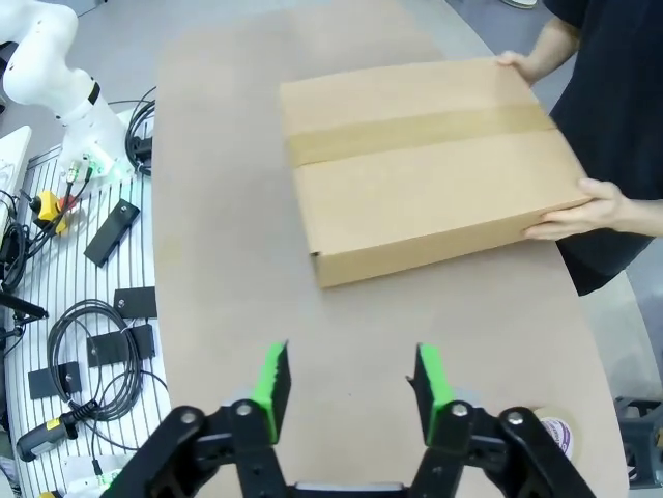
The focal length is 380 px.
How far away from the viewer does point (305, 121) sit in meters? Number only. 0.416
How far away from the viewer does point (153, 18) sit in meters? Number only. 2.186
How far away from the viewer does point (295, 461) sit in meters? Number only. 0.401
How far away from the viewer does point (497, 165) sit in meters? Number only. 0.386
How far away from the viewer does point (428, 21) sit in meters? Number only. 2.037
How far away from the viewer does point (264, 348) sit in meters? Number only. 0.457
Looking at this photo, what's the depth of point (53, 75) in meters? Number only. 0.468
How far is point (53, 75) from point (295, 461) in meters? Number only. 0.735
